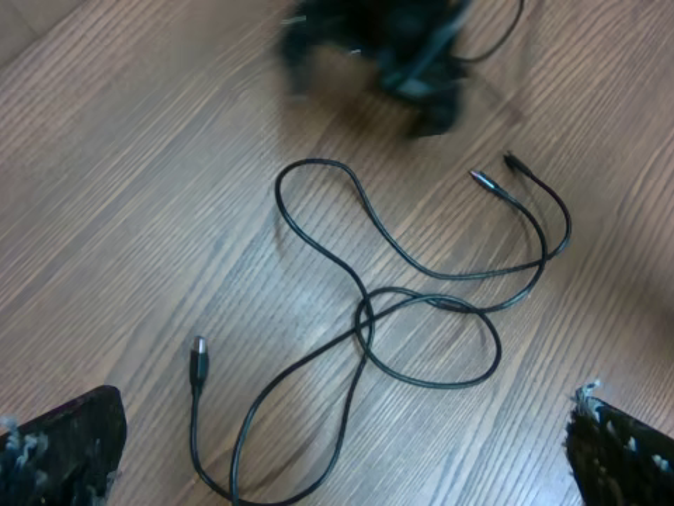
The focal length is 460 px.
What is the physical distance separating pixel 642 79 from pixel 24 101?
25.32 inches

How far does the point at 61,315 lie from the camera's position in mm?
393

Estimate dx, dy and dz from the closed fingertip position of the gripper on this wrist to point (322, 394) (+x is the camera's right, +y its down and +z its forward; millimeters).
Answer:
(-15, 90, 307)

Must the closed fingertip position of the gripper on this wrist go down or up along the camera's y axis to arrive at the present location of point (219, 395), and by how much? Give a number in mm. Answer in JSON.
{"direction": "down", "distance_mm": 88}

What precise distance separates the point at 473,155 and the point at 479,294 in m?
0.143

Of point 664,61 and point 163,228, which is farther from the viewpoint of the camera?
point 664,61

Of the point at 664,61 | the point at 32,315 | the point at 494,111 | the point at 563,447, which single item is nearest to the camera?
the point at 32,315

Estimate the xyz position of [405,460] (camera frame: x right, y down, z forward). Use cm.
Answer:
(6.0, 18.3, 40.0)

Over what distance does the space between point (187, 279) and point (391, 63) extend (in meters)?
0.248

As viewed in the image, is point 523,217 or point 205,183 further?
point 523,217

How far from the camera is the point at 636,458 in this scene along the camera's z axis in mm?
72

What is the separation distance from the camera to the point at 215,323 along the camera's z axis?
0.405m

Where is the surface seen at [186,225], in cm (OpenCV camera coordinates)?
(-13.7, -2.5, 41.9)

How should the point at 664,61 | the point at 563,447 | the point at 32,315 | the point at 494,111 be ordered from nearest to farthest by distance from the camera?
the point at 32,315 < the point at 563,447 < the point at 494,111 < the point at 664,61

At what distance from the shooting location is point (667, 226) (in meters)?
0.473

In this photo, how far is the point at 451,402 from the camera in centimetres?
41.3

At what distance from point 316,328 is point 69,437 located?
0.338 metres

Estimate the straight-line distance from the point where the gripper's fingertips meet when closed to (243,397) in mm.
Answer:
324

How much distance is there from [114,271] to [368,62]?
1.046ft

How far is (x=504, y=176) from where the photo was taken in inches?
18.21

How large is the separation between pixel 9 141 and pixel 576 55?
58.3 centimetres

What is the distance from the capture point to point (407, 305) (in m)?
0.426

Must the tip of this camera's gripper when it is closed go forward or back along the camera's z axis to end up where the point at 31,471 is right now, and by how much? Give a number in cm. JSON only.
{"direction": "back", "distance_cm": 2.5}

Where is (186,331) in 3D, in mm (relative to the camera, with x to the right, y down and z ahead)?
(-131, 68, 401)

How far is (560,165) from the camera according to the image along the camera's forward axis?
472 millimetres

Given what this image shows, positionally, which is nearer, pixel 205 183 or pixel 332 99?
pixel 205 183

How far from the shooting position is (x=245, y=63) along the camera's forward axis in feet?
1.493
